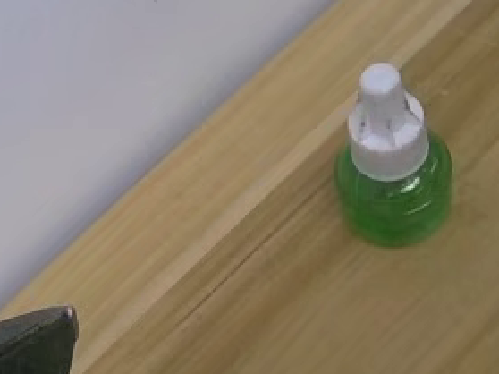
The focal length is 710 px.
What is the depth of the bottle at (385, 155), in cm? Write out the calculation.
Physical size ≈ 4.3 cm
Endpoints: (340, 155), (449, 155)
Size in pixels = 449 − 340 = 109 px
Distance from the camera = focal length × physical size ÷ size in pixels = 710 × 4.3 ÷ 109 = 28.0 cm
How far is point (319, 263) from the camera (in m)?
0.307
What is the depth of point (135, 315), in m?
0.324
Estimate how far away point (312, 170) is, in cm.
33.2
